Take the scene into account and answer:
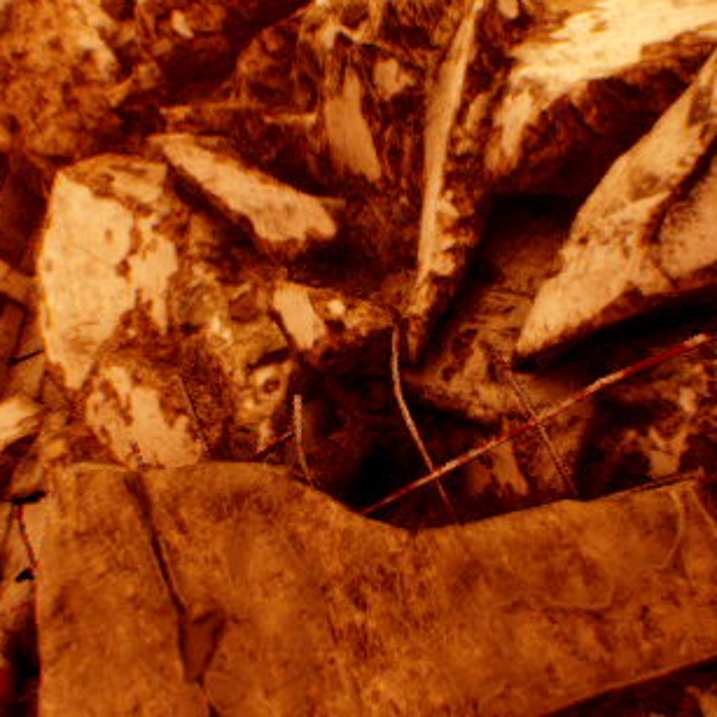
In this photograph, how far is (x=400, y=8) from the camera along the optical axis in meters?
4.56

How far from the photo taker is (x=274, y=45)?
6090 mm

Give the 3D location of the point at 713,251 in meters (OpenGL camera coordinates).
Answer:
(1.51, 0.44, -3.19)

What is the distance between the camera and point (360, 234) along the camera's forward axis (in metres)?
5.21

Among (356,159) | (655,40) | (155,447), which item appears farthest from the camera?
(155,447)

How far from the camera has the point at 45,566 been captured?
420 centimetres

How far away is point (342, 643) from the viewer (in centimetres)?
326

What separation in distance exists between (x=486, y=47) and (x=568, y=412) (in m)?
2.06

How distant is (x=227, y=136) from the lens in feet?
19.6

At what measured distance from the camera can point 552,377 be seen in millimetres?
3744

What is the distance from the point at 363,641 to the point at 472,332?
172 centimetres

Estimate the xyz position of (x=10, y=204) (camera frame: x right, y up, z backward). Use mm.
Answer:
(-4133, 1780, -9294)

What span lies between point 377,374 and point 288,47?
321cm

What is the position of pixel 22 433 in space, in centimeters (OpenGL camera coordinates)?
(-326, -76, -734)

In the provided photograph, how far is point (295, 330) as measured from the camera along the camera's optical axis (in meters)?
4.11

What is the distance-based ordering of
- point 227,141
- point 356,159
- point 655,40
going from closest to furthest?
point 655,40
point 356,159
point 227,141

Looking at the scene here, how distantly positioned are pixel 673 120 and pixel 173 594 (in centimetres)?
321

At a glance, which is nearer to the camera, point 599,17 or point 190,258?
point 599,17

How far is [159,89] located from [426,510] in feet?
14.4

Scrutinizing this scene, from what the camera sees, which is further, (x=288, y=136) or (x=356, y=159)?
(x=288, y=136)

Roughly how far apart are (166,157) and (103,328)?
146 cm

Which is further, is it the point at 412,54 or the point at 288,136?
the point at 288,136

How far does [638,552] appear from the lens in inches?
106
